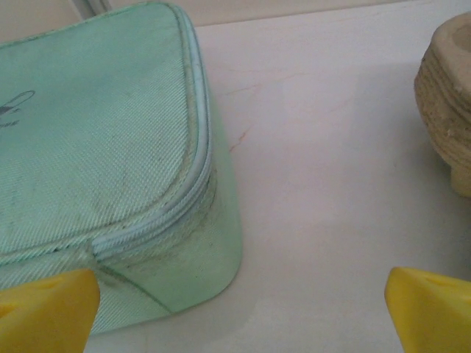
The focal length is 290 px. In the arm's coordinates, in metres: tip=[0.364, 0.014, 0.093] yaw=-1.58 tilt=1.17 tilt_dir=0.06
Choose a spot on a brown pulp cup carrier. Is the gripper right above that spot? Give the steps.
Brown pulp cup carrier: pixel (442, 84)
Where the gripper would land: (264, 338)
Error right in the picture ≈ 0.105 m
Error up in the picture ≈ 0.096 m
Picture right, in the arm's axes = (cos(yaw), sin(yaw)) = (cos(-1.58), sin(-1.58)) = (-0.009, -1.000)
Picture up, in the arm's axes = (-sin(yaw), cos(yaw)) = (1.000, -0.009)
Move = error right × picture right + error up × picture up = 0.105 × (-0.009, -1.000) + 0.096 × (1.000, -0.009) = (0.095, -0.106) m
New position = tip + move = (0.364, 0.014) + (0.095, -0.106) = (0.459, -0.092) m
Distance to move = √(0.095² + (-0.106)²) = 0.142 m
Lined up (within 0.02 m)? 0.142 ≥ 0.02, so no
